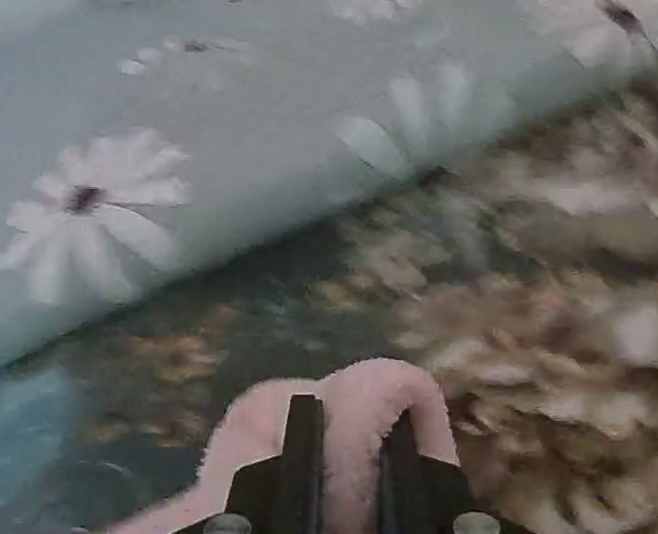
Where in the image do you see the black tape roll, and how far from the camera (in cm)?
Not in the image

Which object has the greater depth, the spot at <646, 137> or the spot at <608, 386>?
spot at <646, 137>

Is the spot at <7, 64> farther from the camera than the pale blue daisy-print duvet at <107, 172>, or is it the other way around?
spot at <7, 64>

